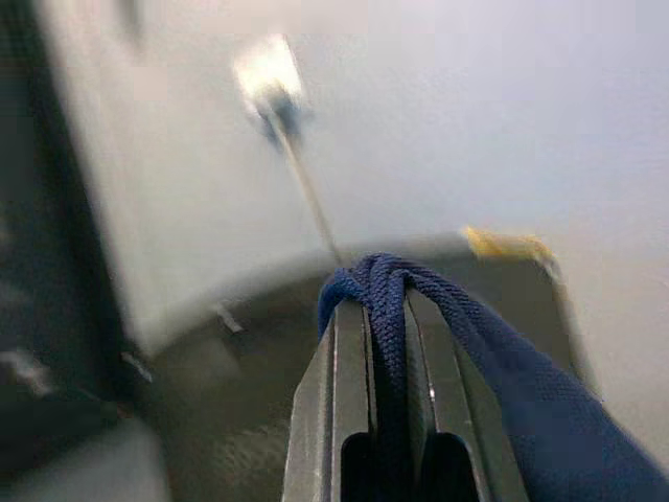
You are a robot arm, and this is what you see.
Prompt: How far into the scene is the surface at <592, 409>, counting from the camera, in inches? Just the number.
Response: 4.5

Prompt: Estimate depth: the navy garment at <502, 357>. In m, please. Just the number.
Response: 0.106

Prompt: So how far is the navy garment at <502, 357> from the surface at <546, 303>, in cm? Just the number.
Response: 21.0

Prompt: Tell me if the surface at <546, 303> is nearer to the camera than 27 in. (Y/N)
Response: Y

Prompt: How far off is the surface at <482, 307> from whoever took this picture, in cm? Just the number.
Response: 10.7

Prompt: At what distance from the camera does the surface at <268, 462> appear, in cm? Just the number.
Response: 37.1

